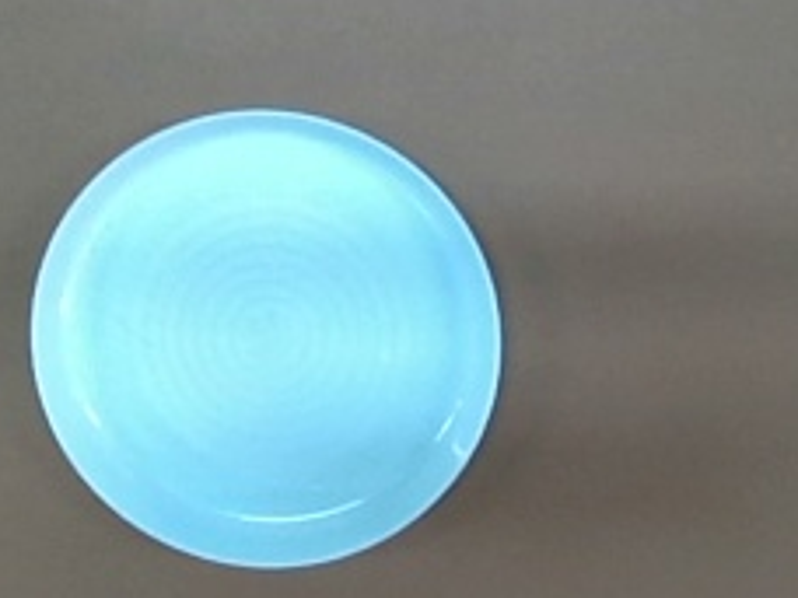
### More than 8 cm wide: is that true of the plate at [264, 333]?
yes

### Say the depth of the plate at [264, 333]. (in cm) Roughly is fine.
55 cm

